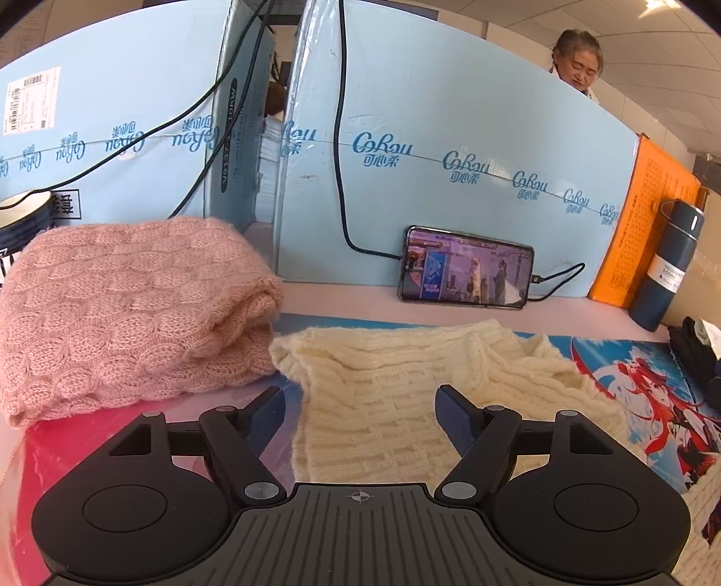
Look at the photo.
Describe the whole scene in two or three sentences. Two black grippers reach over a table where a folded pink knit and a cream knit piece lie on a colourful printed mat. Behind them, a phone with its screen on leans against large light blue boxes, with an orange box and a dark blue bottle to the right. A person is visible beyond the boxes, looking down.
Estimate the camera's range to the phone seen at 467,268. Approximately 33.4 centimetres.
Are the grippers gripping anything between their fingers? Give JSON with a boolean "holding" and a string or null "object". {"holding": false, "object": null}
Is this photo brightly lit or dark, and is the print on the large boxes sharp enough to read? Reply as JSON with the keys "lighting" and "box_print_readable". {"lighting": "bright", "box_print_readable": true}
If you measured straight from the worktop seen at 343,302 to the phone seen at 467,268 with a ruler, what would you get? Approximately 13.3 centimetres.
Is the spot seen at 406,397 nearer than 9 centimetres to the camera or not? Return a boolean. False
